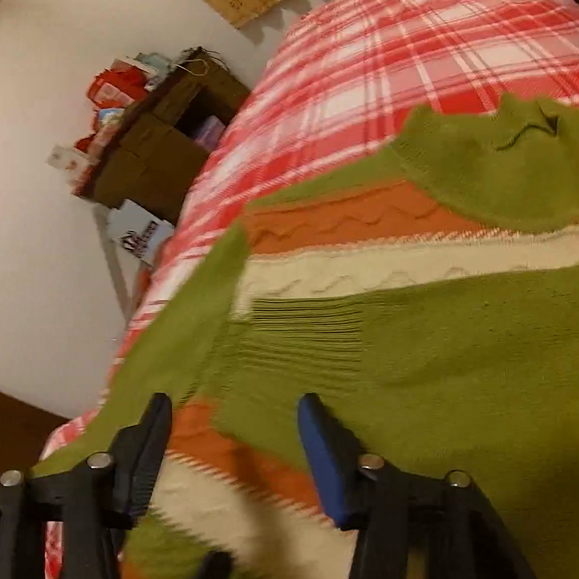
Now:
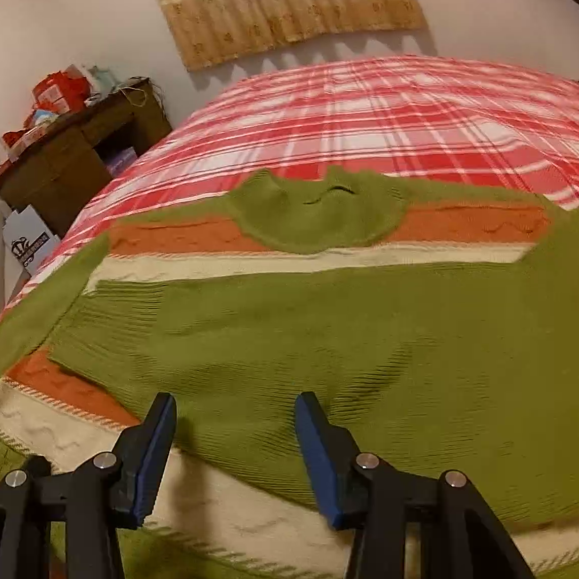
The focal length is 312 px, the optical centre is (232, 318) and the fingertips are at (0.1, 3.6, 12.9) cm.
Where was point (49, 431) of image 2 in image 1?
[227, 516]
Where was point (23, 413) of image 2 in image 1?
[188, 491]
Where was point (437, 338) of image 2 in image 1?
out of view
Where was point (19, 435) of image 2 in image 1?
[189, 518]
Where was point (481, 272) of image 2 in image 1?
out of view
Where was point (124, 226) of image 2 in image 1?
[260, 211]
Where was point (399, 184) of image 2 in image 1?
out of view
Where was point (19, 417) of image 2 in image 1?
[185, 495]
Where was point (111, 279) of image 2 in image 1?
[268, 293]
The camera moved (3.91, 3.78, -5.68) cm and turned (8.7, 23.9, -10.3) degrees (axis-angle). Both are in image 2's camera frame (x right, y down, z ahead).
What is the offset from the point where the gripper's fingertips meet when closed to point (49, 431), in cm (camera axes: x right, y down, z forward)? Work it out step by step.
In image 1: (227, 516)
Lens distortion: large, but it has little effect on this depth
Without the rotation = (227, 516) rotated by (-8.7, -23.9, 10.3) degrees = (25, 607)
Parallax in y = 607 − 431 = 176 px
Pixels from centre = 607 − 318 = 289 px
Depth = (focal length × move down − pixels from centre × move ahead) ÷ parallax = (312 × 3.78 − 289 × (-5.68)) ÷ 176 = (1179.36 − (-1641.52)) ÷ 176 = 2820.88 ÷ 176 = 16.0 cm
Right of the camera ≈ -11.3 cm
Down from the camera ≈ 7.0 cm
Offset = (right, down, depth) − fingertips = (-11.3, 7.0, 16.0) − (0.1, 3.6, 12.9) = (-11.4, 3.4, 3.1) cm
Between the fingers? no
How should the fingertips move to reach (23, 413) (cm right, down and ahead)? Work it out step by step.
In image 1: (188, 491)
Lens distortion: large, but it has little effect on this depth
Without the rotation = (188, 491) rotated by (-8.7, -23.9, 10.3) degrees = (-27, 577)
Parallax in y = 577 − 413 = 164 px
Pixels from centre = 577 − 318 = 259 px
Depth = (focal length × move down − pixels from centre × move ahead) ÷ parallax = (312 × 3.78 − 259 × (-5.68)) ÷ 164 = (1179.36 − (-1471.12)) ÷ 164 = 2650.48 ÷ 164 = 16.2 cm
Right of the camera ≈ -13.6 cm
Down from the camera ≈ 6.1 cm
Offset = (right, down, depth) − fingertips = (-13.6, 6.1, 16.2) − (0.1, 3.6, 12.9) = (-13.7, 2.5, 3.3) cm
Between the fingers? no
